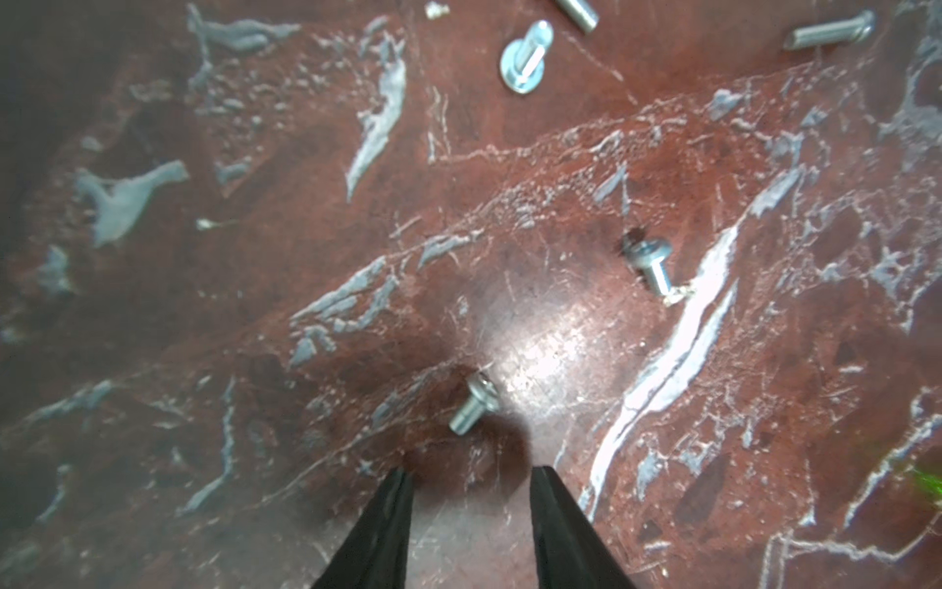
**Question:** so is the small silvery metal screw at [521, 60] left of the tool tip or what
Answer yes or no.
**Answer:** no

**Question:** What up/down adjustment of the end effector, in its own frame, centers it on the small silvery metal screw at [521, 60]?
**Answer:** up 10.0 centimeters

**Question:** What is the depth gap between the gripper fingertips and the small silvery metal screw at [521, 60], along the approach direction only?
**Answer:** 3.8 centimeters

